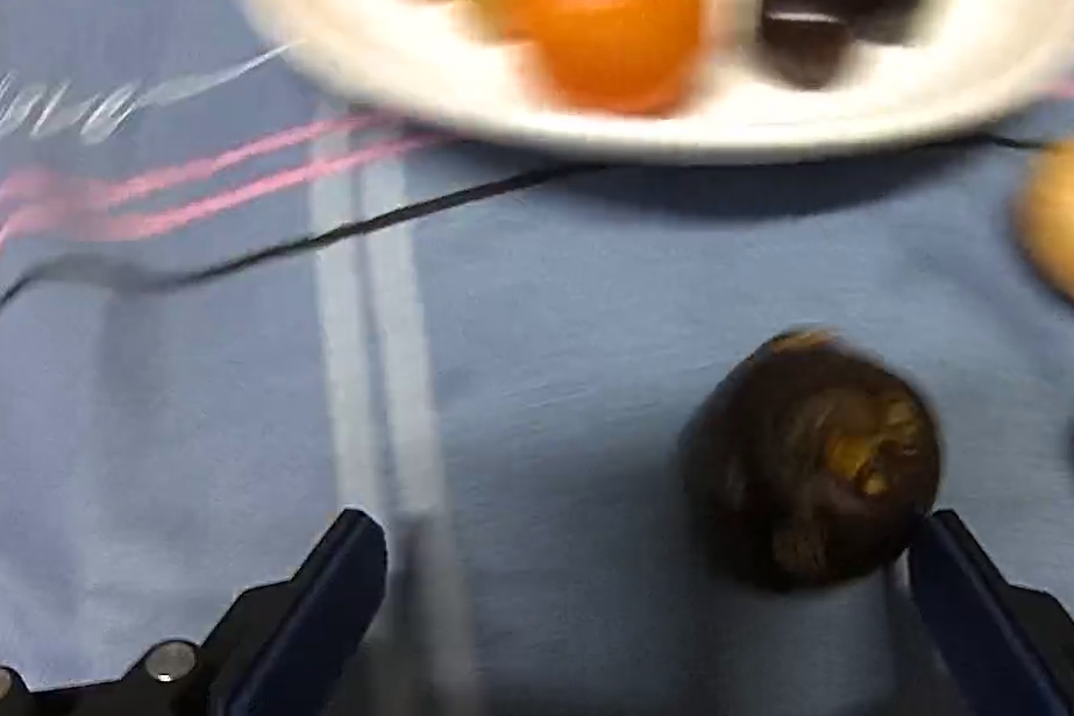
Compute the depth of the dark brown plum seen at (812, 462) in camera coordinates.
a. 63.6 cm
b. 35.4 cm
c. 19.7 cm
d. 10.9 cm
d
